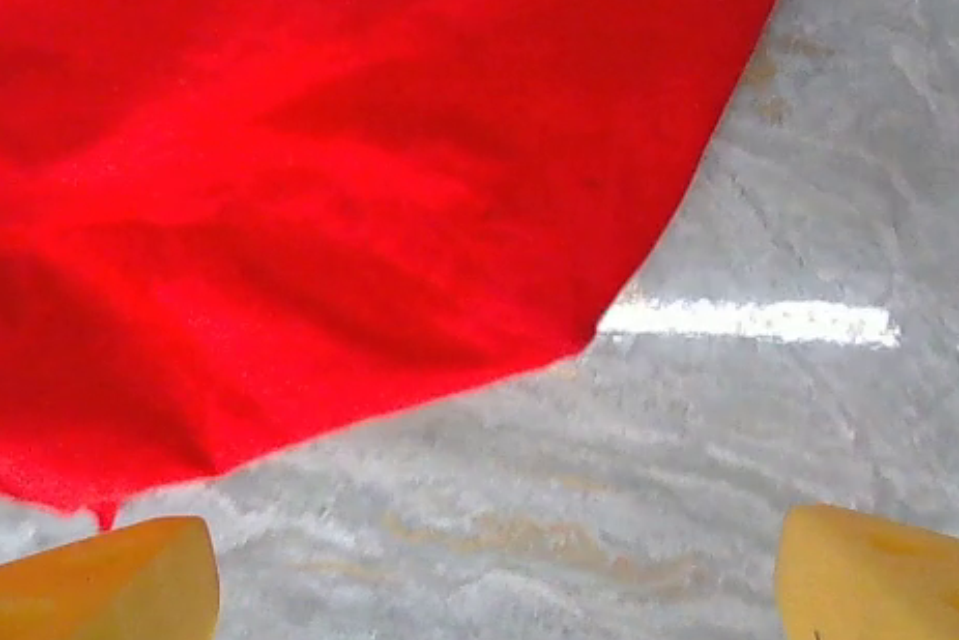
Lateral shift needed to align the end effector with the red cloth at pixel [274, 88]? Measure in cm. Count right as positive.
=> -4.0
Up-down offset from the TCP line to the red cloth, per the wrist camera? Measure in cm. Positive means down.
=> -3.4
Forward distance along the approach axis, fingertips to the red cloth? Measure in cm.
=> 7.8
